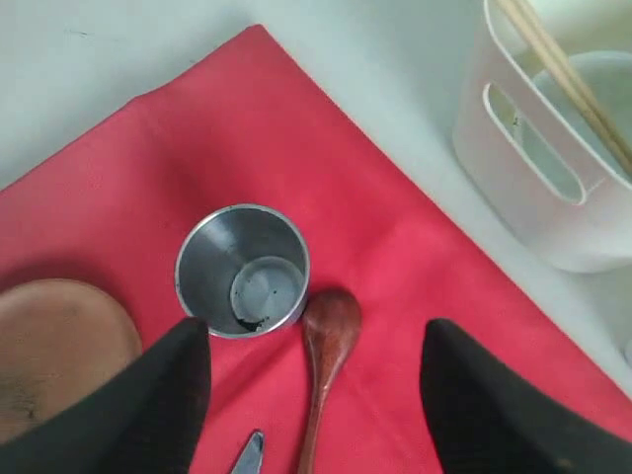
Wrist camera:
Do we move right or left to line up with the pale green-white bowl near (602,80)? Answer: right
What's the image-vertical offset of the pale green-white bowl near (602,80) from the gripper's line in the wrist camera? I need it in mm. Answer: up: 44
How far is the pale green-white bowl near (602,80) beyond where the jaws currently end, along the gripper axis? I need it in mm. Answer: 242
